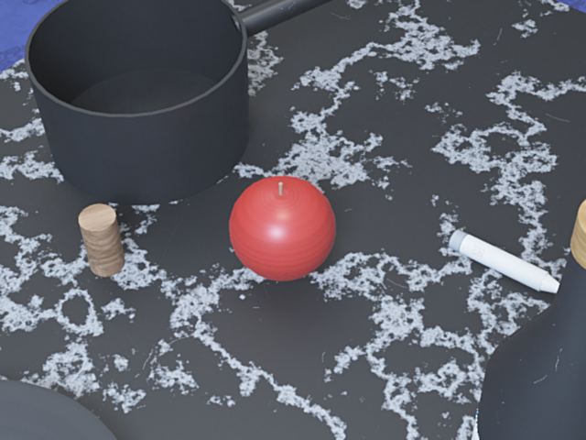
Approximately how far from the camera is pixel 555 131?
883 mm

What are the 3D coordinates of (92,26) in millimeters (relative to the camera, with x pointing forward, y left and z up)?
(891, 166, 161)

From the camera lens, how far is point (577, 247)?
0.416 meters

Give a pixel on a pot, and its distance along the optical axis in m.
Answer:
(147, 77), 0.934 m

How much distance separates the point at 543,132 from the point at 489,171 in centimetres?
6.7

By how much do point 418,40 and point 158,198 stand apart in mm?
295

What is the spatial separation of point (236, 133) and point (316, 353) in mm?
199

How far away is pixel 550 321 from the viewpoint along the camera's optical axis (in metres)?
0.457

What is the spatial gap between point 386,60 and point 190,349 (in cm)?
34.6

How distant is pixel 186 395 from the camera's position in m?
0.717

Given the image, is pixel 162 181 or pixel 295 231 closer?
pixel 295 231

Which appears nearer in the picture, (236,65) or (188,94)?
(236,65)

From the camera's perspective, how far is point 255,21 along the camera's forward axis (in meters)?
0.842

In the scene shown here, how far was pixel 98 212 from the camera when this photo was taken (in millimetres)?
764

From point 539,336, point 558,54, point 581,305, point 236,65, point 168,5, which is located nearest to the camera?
point 581,305

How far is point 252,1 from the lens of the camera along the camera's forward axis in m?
1.013

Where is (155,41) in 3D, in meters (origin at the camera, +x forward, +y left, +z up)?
(0.921, 0.118, 0.153)

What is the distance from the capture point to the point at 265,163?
865mm

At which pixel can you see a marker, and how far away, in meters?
(503, 262), 0.773 meters
